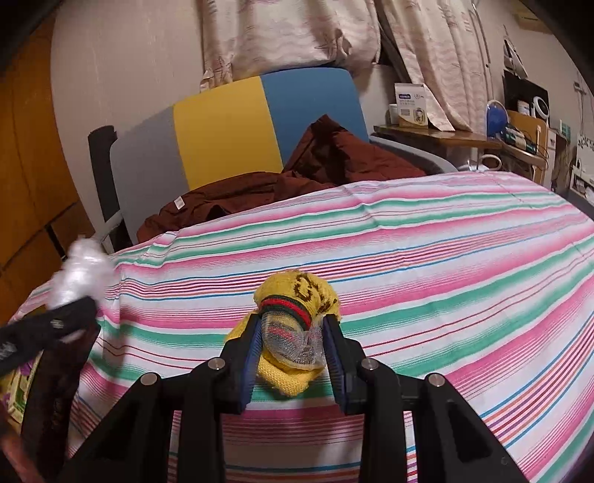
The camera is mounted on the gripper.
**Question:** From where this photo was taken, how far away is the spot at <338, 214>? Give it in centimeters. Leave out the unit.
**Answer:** 30.1

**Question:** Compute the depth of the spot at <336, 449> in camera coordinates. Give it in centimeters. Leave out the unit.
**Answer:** 9.0

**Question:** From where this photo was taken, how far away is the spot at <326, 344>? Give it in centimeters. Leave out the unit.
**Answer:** 9.7

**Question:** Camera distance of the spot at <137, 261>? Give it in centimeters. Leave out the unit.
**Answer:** 29.5

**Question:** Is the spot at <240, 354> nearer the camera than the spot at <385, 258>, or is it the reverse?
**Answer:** spot at <240, 354>

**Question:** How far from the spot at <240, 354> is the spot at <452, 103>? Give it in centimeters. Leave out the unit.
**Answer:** 145.7

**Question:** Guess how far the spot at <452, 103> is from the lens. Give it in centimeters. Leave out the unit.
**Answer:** 79.0

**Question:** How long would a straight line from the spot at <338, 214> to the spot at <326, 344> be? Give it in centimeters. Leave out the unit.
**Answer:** 23.2

